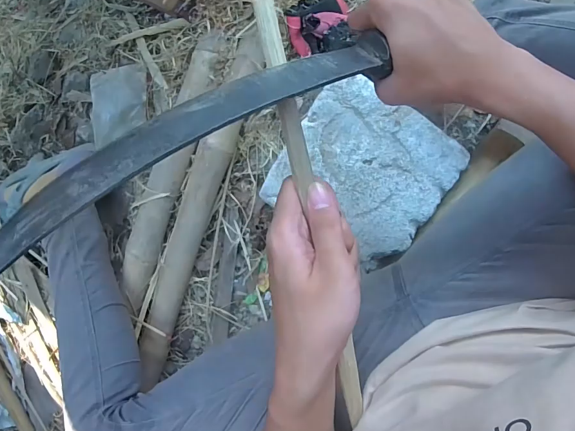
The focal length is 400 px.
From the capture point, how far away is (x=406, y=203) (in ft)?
1.520

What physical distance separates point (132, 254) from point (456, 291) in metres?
0.450

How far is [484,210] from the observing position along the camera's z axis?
347 millimetres

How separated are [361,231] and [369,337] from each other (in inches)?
6.02

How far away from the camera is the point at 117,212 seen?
62.6 cm

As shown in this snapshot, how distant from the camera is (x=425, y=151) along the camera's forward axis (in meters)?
0.450

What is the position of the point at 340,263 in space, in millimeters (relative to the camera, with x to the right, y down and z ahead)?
(33, 30, 244)

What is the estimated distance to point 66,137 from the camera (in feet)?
1.934

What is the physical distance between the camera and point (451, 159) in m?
0.446

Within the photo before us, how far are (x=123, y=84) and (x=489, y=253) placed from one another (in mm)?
561

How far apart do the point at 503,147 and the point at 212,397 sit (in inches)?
17.93

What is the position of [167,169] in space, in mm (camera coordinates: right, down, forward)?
(-168, -67, 536)

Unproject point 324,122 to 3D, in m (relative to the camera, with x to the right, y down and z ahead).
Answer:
(0.042, -0.111, 0.461)

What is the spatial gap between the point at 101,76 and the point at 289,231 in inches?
19.26

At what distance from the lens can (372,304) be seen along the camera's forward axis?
1.206 ft

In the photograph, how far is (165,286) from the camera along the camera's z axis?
0.565 meters

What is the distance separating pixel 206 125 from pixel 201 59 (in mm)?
348

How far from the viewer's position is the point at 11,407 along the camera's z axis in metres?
0.687
